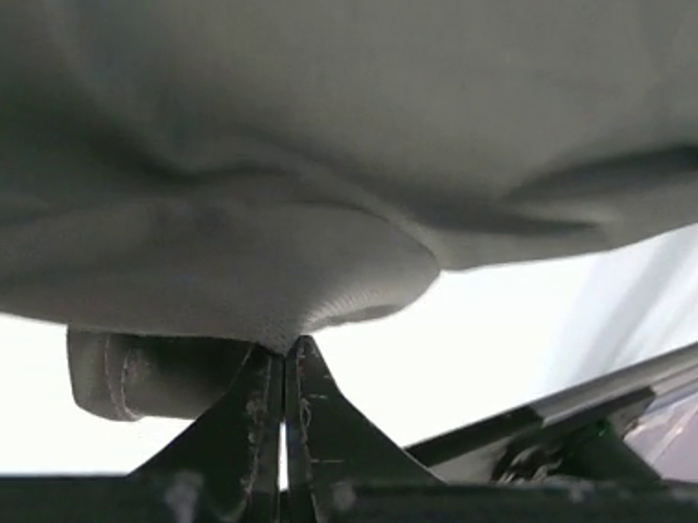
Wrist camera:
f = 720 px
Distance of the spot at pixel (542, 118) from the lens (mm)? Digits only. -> 301
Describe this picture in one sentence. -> A close-up shows a large piece of grey fabric hanging over a bright white background, with dark gripper jaws meeting at its lower edge and part of some equipment at the lower right.
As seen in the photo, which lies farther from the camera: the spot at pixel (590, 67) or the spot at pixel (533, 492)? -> spot at pixel (590, 67)
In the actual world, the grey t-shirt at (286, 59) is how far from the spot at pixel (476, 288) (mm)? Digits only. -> 185
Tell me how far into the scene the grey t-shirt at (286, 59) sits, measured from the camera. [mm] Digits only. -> 208
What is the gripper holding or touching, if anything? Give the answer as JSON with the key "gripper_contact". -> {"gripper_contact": "grey fabric, at the tips of the jaws"}
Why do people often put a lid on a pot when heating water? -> A lid keeps heat in, so the water boils sooner.
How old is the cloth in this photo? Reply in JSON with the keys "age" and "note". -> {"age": null, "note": "The photo can't show how old the cloth is."}
